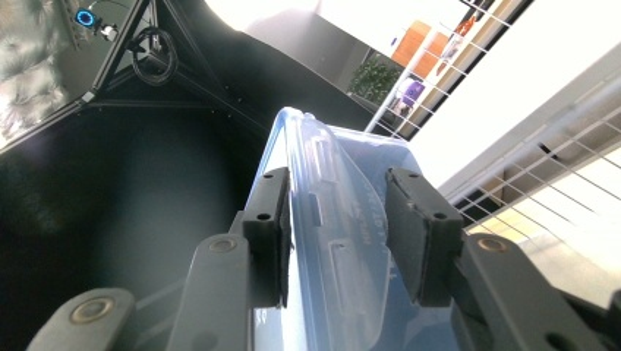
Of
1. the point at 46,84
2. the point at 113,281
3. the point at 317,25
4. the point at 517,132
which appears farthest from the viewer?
the point at 317,25

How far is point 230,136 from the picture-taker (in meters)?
1.635

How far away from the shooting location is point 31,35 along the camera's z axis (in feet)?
7.697

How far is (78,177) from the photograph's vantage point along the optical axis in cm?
127.9

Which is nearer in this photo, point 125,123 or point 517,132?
point 517,132

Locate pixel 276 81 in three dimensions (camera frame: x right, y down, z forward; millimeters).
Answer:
(-156, -434, 1470)

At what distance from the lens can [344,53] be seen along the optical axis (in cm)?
397.9

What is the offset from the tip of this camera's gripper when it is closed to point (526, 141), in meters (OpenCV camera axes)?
(0.089, -0.022, 0.030)

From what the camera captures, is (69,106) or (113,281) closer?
(113,281)

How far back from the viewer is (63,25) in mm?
2582

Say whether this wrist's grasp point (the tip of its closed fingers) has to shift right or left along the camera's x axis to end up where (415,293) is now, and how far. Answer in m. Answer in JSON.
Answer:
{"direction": "right", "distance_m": 0.018}

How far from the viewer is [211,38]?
59.03 inches

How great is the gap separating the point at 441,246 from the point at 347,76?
4.218 meters

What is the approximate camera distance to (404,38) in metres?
3.527

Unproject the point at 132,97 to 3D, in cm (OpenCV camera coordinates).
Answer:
(-84.3, -37.0, 150.4)

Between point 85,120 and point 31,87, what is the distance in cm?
171.8

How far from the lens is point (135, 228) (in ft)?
4.231

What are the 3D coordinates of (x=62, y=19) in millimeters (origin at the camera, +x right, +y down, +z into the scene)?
(-2002, -1257, 2554)

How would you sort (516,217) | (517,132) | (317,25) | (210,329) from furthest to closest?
1. (317,25)
2. (516,217)
3. (517,132)
4. (210,329)

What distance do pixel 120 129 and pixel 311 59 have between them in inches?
118.65

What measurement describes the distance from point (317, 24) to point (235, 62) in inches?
105.36

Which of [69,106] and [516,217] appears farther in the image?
[69,106]

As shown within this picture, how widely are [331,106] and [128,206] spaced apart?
37.73 inches

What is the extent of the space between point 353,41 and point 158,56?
2.861 m

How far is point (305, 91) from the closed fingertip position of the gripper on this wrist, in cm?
136.7

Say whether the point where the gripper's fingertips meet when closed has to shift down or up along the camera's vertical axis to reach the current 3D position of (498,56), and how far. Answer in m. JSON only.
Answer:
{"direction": "up", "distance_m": 0.102}

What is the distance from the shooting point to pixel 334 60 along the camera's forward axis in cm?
404.5
